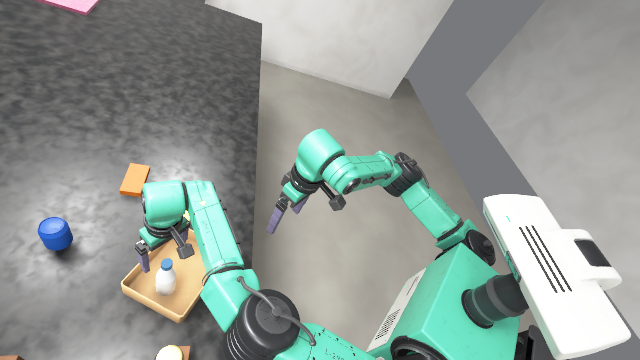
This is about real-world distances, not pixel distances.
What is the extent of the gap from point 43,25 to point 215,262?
1567mm

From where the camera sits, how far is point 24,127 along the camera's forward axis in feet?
3.22

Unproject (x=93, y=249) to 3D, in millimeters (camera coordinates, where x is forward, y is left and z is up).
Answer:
(833, 628, -193)

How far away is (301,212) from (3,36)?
1.74m

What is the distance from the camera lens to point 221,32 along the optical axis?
1.84 meters

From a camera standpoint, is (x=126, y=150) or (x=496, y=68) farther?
(x=496, y=68)

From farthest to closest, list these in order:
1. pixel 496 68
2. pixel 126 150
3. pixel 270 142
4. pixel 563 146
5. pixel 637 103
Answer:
pixel 496 68, pixel 563 146, pixel 637 103, pixel 270 142, pixel 126 150

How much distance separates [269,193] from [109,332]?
155.3 cm

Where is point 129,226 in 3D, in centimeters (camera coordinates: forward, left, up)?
(90.8, 57.6, -14.1)

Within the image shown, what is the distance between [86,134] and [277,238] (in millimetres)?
1250

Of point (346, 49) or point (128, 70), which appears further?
point (346, 49)

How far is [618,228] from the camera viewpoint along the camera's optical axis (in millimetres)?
3083

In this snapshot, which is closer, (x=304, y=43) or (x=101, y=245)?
(x=101, y=245)

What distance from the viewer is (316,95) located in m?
3.40

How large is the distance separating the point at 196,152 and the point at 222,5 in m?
2.45

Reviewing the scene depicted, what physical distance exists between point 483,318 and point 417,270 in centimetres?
193.3

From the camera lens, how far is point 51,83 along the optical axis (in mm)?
1131

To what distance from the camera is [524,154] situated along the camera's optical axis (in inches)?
162.97

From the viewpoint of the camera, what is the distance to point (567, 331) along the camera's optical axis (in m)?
0.34

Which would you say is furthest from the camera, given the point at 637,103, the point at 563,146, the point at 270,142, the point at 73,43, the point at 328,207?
the point at 563,146

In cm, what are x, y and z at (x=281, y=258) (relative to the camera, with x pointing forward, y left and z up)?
(195.5, 25.0, -51.1)

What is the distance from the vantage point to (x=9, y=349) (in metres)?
0.65

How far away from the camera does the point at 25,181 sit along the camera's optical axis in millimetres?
878
